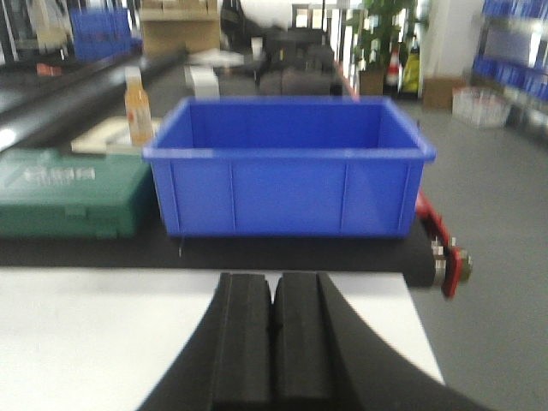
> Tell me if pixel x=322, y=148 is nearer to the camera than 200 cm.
Yes
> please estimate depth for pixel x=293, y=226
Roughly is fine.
Its depth is about 76 cm.
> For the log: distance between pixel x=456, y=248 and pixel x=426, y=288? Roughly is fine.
9 cm or so.
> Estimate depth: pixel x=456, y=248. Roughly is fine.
About 75 cm.
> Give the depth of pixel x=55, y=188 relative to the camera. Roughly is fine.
About 79 cm from the camera.
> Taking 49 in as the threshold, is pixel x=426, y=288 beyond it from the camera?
No
